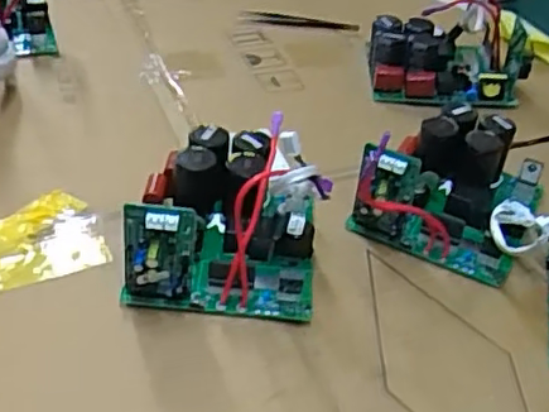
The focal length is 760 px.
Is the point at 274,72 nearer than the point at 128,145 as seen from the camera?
No

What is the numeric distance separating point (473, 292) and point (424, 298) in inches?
1.52

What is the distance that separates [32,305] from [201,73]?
318 millimetres

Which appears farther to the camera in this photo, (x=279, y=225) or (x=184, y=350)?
(x=279, y=225)

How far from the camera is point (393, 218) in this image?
1.812 ft

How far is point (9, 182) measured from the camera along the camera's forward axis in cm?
57.9

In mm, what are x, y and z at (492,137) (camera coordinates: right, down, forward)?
(171, -54, 588)

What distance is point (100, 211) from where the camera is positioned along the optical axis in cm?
55.3

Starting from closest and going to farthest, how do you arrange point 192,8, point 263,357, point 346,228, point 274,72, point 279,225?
point 263,357, point 279,225, point 346,228, point 274,72, point 192,8

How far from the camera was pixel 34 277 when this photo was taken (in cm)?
50.6

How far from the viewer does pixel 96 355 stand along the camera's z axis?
0.46 metres

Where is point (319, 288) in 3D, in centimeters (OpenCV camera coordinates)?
(3.1, 5.6, 51.7)

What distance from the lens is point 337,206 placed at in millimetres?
589

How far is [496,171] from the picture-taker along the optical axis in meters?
0.61

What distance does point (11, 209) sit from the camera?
1.842 feet

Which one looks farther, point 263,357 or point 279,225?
point 279,225

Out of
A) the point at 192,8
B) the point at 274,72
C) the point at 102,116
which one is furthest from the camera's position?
the point at 192,8

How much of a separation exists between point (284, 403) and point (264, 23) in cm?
49.5

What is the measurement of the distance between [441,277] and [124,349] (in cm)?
22.3

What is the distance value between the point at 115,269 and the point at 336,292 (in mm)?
149

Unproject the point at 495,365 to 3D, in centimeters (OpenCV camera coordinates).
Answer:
(13.9, 10.0, 47.2)

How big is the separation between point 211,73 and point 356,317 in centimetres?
33.3

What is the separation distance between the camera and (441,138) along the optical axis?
59.1cm
